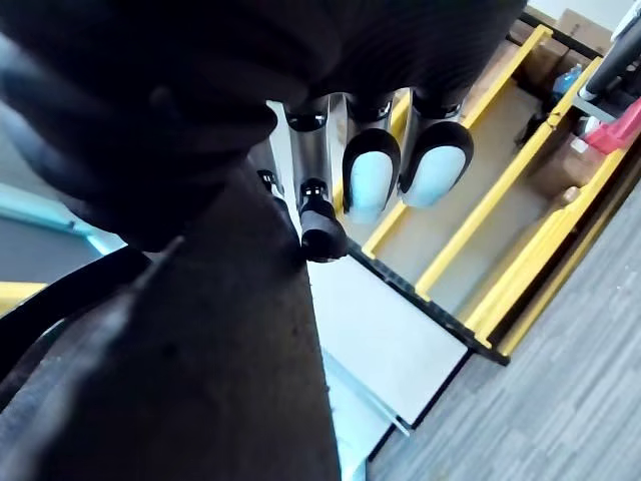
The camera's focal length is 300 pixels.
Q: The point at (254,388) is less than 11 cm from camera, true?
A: Yes.
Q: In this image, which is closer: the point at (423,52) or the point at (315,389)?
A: point at (423,52)
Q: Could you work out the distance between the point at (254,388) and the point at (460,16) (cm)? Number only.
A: 10.2
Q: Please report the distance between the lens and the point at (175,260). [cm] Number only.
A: 7.1
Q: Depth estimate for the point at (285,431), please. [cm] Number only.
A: 6.8
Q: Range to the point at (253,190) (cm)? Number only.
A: 8.2
